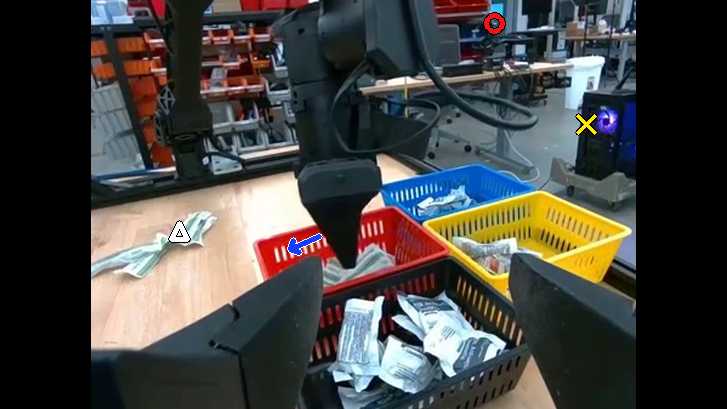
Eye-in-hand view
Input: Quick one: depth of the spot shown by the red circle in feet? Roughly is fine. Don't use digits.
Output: sixteen feet
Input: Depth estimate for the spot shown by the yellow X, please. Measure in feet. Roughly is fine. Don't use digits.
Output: seven feet
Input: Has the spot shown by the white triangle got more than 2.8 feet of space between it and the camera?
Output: no
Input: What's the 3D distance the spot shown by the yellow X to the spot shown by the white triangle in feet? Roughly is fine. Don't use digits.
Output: eight feet
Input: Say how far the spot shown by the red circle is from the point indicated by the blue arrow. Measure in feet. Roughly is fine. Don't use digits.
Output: seventeen feet
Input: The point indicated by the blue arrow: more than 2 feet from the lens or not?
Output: no
